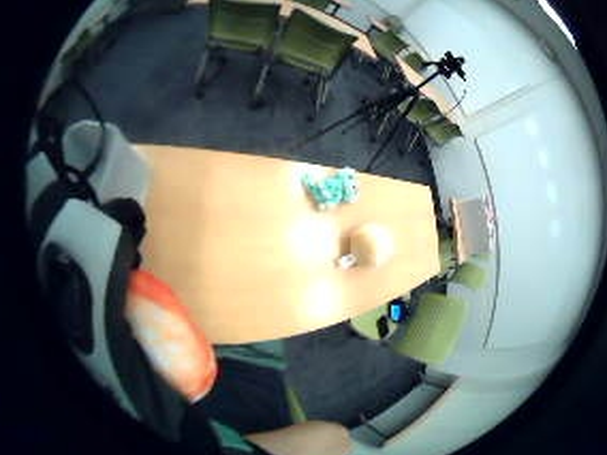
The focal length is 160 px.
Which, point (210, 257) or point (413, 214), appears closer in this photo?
point (210, 257)

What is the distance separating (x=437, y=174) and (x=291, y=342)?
3034 mm

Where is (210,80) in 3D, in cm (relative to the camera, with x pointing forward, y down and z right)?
(96.4, -131.1, -88.8)

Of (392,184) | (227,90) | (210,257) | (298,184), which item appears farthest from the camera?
(227,90)

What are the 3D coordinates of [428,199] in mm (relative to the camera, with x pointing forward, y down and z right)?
(673, -128, 637)

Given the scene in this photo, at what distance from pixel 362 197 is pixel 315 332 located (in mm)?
1259

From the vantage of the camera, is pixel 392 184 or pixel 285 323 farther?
pixel 392 184

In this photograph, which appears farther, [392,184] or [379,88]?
[379,88]

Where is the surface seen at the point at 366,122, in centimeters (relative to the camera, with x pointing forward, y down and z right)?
(158.9, -124.2, 74.7)

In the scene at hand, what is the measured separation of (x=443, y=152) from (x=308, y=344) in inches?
123.57

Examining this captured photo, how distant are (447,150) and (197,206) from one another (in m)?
3.067

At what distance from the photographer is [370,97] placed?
5.640 ft

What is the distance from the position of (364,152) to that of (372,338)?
165.3cm

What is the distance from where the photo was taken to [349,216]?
470mm

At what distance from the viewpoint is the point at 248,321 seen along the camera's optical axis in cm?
34.7

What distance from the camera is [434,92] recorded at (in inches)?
40.25

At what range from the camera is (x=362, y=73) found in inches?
70.04

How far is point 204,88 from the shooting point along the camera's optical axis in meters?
0.946

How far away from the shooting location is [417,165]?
74.96 inches

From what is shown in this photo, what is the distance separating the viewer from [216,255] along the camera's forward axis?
1.097ft

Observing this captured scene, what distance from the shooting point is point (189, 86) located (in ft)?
2.911

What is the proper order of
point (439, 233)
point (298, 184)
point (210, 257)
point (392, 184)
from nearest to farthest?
point (210, 257), point (298, 184), point (392, 184), point (439, 233)

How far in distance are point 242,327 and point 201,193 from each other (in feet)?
1.071
